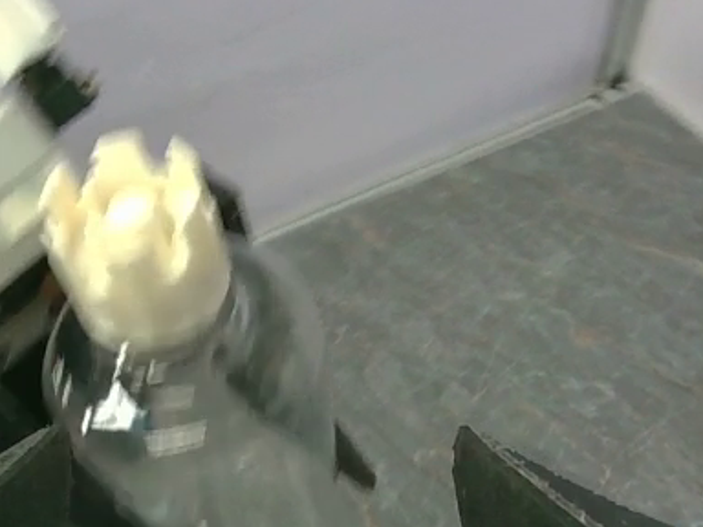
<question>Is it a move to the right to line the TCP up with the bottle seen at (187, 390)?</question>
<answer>No.</answer>
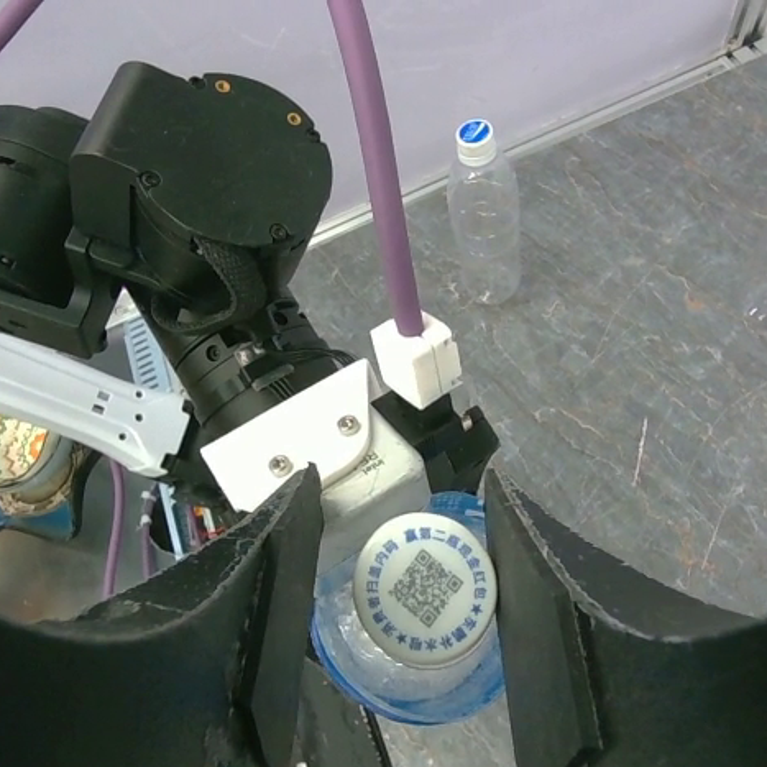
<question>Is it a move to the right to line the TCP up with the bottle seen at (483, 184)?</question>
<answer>Yes.</answer>
